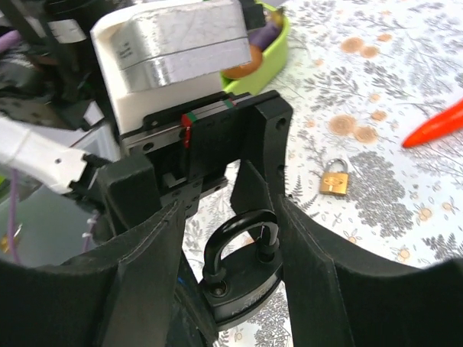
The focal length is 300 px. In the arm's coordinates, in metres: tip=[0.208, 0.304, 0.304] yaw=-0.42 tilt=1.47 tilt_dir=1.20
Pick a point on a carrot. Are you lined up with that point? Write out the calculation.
Carrot: at (447, 121)
Where the gripper would land if lowered straight down: (257, 232)
Error right in the picture ≈ 0.194 m
Error up in the picture ≈ 0.201 m
Picture right, in the arm's axes = (cos(yaw), sin(yaw)) = (cos(-0.42), sin(-0.42)) = (0.913, -0.408)
Picture up, in the arm's axes = (-sin(yaw), cos(yaw)) = (0.408, 0.913)
Move = error right × picture right + error up × picture up = 0.194 × (0.913, -0.408) + 0.201 × (0.408, 0.913) = (0.259, 0.104) m
Goal = tip + move = (0.208, 0.304) + (0.259, 0.104) = (0.467, 0.408) m
Distance to move = √(0.259² + 0.104²) = 0.279 m
Lined up (within 0.02 m)? 0.279 ≥ 0.02, so no
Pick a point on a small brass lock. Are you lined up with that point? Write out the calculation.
Small brass lock: at (334, 177)
Where the gripper would land if lowered straight down: (257, 232)
Error right in the picture ≈ 0.038 m
Error up in the picture ≈ 0.160 m
Picture right, in the arm's axes = (cos(yaw), sin(yaw)) = (cos(-0.42), sin(-0.42)) = (0.913, -0.408)
Picture up, in the arm's axes = (-sin(yaw), cos(yaw)) = (0.408, 0.913)
Move = error right × picture right + error up × picture up = 0.038 × (0.913, -0.408) + 0.160 × (0.408, 0.913) = (0.100, 0.131) m
Goal = tip + move = (0.208, 0.304) + (0.100, 0.131) = (0.308, 0.435) m
Distance to move = √(0.100² + 0.131²) = 0.165 m
Lined up (within 0.02 m)? 0.165 ≥ 0.02, so no
